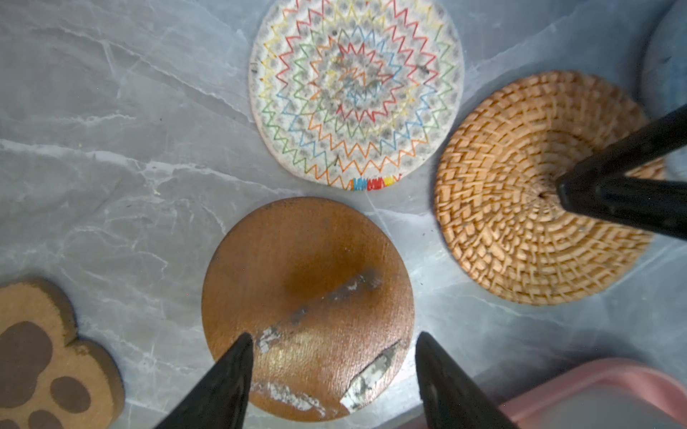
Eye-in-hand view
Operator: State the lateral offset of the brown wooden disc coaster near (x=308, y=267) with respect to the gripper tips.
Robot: Left: 1.2 cm
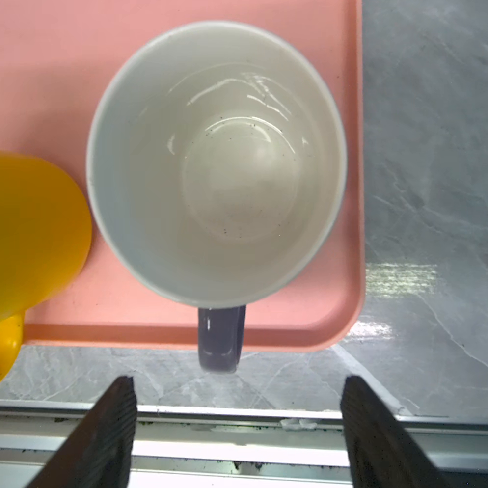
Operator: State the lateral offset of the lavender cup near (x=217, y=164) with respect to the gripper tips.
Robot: Left: 1.3 cm
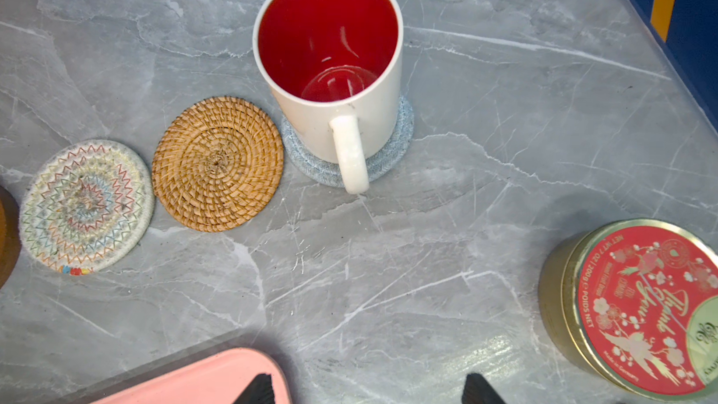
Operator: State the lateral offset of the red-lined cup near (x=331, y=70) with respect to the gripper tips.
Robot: Left: 2.9 cm
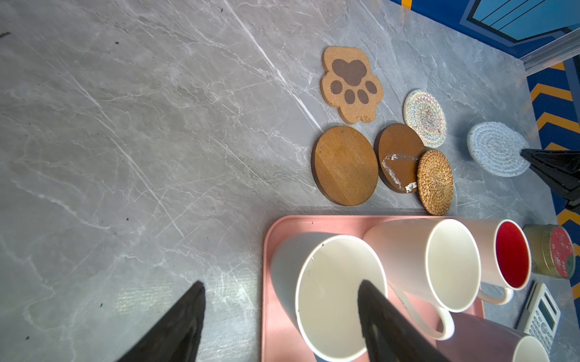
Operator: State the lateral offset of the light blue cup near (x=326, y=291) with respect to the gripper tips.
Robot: Right: 4.8 cm
